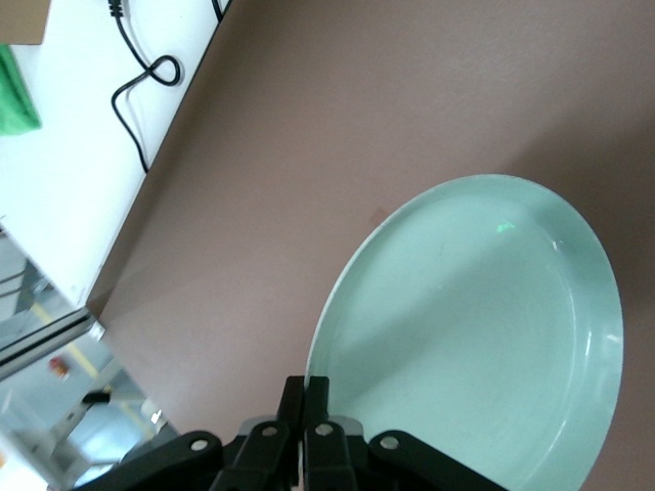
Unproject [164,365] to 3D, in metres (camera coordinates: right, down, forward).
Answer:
(-0.323, 0.225, 0.766)

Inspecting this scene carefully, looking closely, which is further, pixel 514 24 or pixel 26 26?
pixel 26 26

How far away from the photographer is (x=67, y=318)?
85.0cm

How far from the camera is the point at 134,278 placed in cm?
69.4

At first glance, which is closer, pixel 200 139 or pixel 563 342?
pixel 563 342

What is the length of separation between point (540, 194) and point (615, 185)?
198mm

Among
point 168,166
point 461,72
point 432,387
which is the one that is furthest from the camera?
point 168,166

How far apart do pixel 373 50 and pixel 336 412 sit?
1.076 ft

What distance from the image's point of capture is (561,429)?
22.9 centimetres

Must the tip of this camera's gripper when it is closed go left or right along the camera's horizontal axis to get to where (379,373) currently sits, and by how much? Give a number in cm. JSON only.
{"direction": "right", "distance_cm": 3.2}

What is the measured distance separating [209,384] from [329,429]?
67.0cm

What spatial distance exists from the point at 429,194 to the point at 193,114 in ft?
1.366

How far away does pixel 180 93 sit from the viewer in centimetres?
49.1

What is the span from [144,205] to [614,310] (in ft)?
1.954

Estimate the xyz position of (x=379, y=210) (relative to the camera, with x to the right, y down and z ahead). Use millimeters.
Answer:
(53, -43, 433)

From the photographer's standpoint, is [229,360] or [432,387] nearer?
[432,387]

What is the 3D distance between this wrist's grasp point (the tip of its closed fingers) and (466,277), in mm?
95

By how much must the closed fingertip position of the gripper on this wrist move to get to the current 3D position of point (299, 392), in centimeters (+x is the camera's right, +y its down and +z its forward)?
(-0.1, -1.0, -1.8)

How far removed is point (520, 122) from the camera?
0.340 m

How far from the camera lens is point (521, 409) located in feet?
0.736

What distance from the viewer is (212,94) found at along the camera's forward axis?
470 millimetres

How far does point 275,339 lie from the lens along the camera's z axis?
58.9cm

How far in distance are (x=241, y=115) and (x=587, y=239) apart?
385 mm

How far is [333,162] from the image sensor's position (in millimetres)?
434

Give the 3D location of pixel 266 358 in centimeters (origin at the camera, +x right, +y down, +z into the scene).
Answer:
(-10.0, 16.9, 61.7)

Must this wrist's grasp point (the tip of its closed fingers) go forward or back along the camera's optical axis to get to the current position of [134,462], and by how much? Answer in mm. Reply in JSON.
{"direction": "back", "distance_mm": 61}

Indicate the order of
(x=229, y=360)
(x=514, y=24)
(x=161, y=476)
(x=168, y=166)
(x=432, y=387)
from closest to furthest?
(x=161, y=476), (x=432, y=387), (x=514, y=24), (x=168, y=166), (x=229, y=360)
